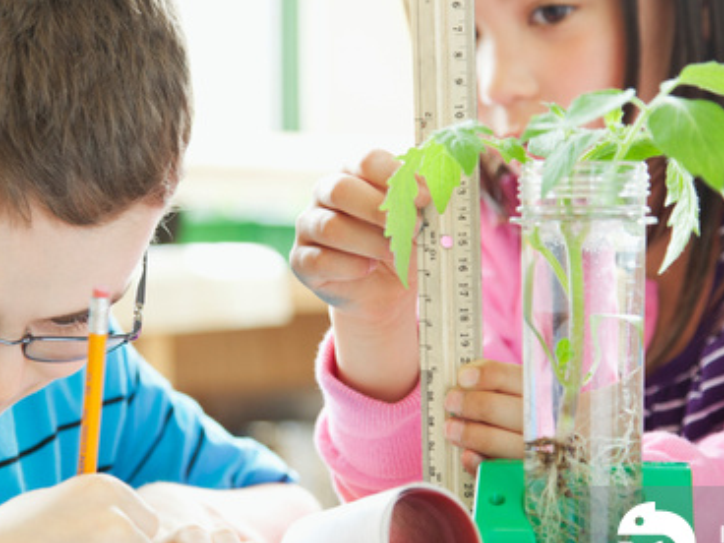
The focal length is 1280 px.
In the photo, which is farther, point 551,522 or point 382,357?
point 382,357

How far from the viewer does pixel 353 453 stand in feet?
3.41

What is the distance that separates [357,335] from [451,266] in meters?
0.21

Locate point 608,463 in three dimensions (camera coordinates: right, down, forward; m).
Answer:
(0.13, 0.10, 0.68)

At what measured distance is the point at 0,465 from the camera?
1032mm

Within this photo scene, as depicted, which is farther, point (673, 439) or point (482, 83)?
point (482, 83)

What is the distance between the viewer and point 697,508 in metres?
0.97

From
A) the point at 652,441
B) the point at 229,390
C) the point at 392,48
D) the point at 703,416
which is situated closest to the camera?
the point at 652,441

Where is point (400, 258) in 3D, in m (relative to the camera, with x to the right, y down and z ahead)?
(0.02, -0.01, 0.72)

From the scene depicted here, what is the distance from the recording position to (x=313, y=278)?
3.01ft

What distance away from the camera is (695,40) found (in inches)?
51.4

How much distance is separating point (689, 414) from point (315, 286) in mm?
494

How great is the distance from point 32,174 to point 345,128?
12.3 feet

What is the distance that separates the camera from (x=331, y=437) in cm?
107

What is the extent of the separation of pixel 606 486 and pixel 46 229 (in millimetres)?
375

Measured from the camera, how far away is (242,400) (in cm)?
351

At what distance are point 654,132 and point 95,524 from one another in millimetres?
344

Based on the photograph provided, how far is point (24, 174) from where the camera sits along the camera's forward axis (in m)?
0.79

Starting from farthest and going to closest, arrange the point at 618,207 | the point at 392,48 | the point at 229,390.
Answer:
the point at 392,48 → the point at 229,390 → the point at 618,207

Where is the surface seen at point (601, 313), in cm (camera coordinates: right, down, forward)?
(13, 2, 69)

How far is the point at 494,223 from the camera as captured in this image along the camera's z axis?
147 centimetres

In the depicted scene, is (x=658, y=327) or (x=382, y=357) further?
(x=658, y=327)

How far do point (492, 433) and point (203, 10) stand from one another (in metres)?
3.64
